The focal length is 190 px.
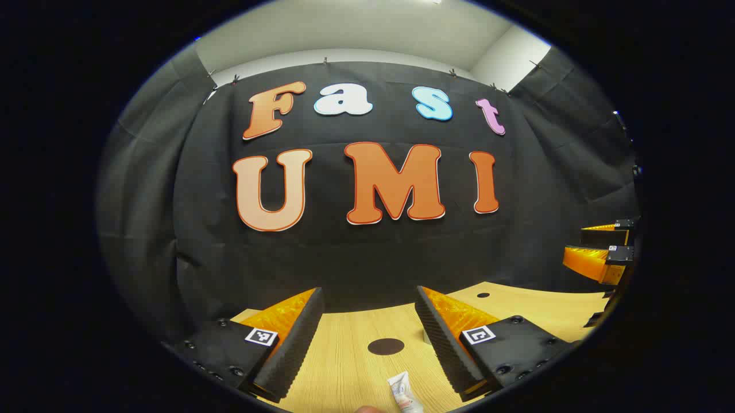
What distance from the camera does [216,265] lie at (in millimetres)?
548

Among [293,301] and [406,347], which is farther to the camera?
[406,347]

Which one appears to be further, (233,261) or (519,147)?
(519,147)

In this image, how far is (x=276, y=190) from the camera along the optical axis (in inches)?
23.50

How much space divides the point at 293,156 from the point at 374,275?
578 mm

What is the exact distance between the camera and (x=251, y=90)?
0.612 m

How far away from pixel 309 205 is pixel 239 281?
1.610ft

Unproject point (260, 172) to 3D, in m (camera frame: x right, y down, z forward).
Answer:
(-0.404, -0.165, 0.587)

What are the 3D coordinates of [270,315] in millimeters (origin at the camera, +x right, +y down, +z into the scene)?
(-59, 71, 82)

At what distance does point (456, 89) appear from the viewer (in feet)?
2.283

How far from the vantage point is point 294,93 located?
2.087 ft

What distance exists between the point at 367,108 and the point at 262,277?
2.911 ft

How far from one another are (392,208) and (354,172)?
198 mm

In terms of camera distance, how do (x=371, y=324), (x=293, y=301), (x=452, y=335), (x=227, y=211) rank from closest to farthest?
1. (x=452, y=335)
2. (x=293, y=301)
3. (x=371, y=324)
4. (x=227, y=211)

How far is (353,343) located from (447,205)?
0.634m

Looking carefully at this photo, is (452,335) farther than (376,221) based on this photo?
No

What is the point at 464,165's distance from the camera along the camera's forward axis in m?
0.692

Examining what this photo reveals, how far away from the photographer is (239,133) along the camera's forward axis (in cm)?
60.1

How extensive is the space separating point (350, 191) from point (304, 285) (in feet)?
1.426

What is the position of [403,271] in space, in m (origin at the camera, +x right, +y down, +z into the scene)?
(0.136, 0.262, 0.666)

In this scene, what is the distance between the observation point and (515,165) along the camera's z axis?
0.717 m

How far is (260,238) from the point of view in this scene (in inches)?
23.13

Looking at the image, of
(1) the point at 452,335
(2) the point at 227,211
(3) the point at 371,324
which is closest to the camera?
(1) the point at 452,335
